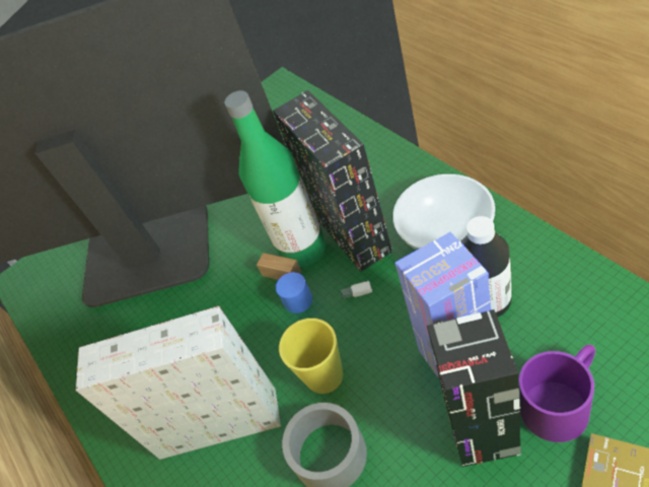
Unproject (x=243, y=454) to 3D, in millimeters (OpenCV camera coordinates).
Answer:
(-103, 268, 831)

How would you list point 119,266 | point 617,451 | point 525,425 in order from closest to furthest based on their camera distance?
point 617,451
point 525,425
point 119,266

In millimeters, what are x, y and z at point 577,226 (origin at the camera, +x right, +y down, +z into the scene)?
(549, -37, 1449)

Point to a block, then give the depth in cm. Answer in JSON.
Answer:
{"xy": [277, 266], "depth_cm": 96.7}

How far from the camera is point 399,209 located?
96.6 cm

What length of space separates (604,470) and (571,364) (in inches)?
4.43

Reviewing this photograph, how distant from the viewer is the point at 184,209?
1.014 metres

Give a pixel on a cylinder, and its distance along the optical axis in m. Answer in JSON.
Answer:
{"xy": [294, 292], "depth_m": 0.915}

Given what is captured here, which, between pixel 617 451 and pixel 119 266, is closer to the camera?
pixel 617 451

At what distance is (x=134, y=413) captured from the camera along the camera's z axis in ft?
2.463

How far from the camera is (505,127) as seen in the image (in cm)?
141.5

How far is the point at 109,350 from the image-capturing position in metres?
0.713

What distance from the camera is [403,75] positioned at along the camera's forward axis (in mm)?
2582

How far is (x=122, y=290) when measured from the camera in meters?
1.038

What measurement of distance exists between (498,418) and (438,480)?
0.455 feet

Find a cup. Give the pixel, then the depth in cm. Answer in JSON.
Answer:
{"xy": [310, 352], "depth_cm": 86.7}

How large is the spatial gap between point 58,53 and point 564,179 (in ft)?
3.331

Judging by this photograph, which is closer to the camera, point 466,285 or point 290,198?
point 466,285

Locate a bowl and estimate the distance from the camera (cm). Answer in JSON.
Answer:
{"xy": [440, 208], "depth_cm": 98.9}

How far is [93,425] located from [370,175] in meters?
0.520

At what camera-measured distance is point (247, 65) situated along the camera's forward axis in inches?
32.80
